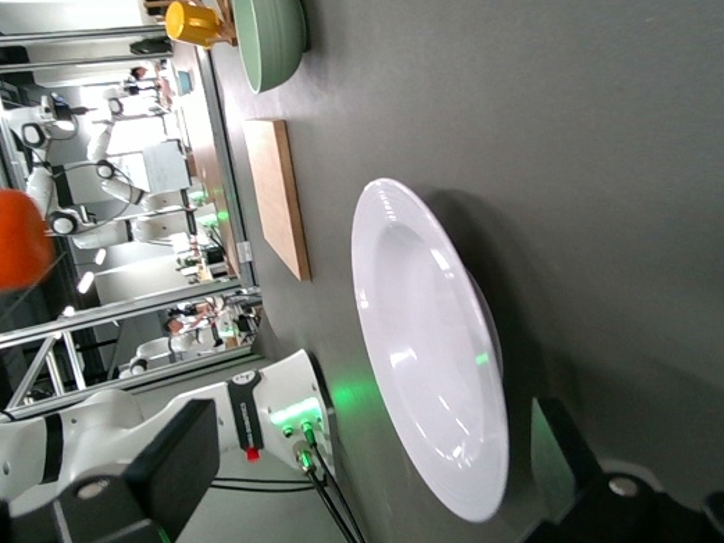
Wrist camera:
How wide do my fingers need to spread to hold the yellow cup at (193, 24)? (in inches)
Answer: 2.6 inches
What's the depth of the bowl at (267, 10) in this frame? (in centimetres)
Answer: 50.5 centimetres
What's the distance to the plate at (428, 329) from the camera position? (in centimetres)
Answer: 38.6 centimetres
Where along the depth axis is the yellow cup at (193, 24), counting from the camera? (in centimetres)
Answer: 93.9 centimetres
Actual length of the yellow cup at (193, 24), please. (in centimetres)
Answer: 9.4 centimetres
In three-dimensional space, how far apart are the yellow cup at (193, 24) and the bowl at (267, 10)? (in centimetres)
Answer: 51.7 centimetres
